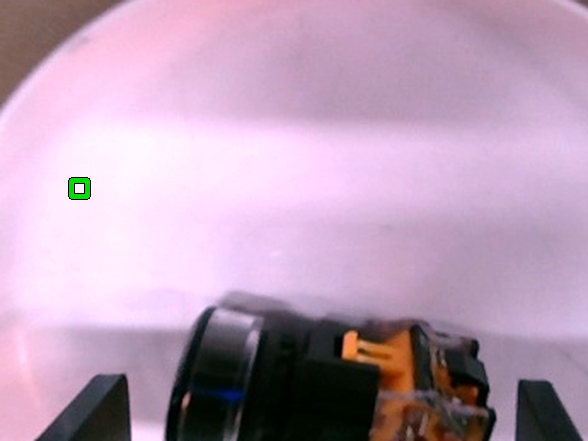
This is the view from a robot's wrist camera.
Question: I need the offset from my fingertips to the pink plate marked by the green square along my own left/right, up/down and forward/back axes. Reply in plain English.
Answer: To touch the pink plate marked by the green square, the robot must shift its gripper 56 millimeters left, 54 millimeters up and 7 millimeters back.

